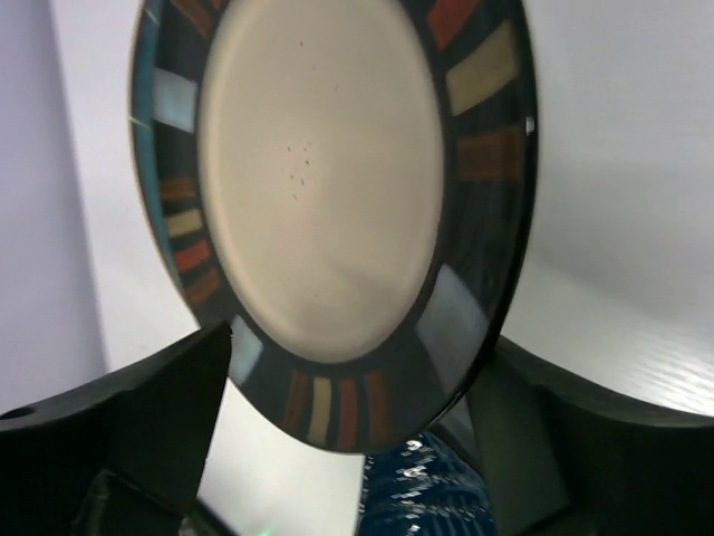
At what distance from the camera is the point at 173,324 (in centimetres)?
39.9

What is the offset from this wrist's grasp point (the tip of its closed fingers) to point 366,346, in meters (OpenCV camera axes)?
(0.008, 0.011, 0.025)

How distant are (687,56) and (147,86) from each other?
0.768 feet

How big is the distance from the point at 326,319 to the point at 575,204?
11.1cm

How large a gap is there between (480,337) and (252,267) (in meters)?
0.141

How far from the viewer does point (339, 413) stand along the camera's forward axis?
0.174m

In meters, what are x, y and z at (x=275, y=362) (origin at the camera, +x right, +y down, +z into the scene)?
(-0.040, 0.044, 0.212)

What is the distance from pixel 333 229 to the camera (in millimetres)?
189

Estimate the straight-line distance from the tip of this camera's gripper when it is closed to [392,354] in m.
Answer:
0.022

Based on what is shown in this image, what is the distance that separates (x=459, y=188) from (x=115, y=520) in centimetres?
11.1

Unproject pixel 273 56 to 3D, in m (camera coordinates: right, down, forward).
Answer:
(-0.037, -0.092, 0.189)

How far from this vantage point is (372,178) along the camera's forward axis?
0.170m

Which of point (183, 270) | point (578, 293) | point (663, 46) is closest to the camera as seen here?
point (663, 46)

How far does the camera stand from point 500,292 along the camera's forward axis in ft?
0.388

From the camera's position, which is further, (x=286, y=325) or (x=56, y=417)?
(x=286, y=325)

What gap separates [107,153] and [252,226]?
262mm

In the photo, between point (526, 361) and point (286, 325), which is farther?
point (286, 325)

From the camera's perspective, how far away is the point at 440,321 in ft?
0.446

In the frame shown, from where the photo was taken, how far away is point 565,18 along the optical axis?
0.153m

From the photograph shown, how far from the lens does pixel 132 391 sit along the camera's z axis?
8.7 cm

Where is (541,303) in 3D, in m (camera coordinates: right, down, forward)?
(0.075, 0.013, 0.180)

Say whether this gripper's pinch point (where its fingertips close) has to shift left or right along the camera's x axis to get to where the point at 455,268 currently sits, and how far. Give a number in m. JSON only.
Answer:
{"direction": "right", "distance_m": 0.033}

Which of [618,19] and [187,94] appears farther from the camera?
[187,94]

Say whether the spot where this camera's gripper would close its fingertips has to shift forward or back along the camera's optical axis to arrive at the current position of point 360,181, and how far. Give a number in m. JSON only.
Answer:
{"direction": "forward", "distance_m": 0.025}

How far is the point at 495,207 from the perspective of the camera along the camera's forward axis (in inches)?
4.49

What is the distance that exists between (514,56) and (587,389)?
76mm

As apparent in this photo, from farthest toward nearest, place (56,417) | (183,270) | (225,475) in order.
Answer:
(225,475) > (183,270) > (56,417)
